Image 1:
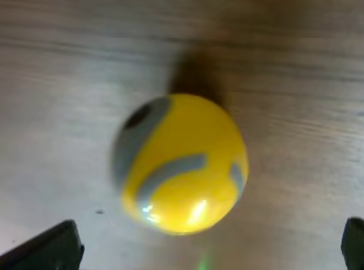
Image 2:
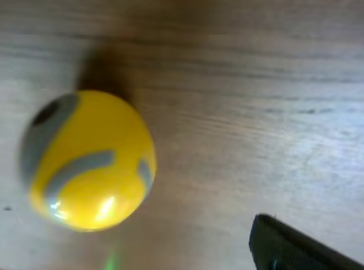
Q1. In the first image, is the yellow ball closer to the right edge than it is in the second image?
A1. yes

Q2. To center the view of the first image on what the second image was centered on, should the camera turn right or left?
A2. right

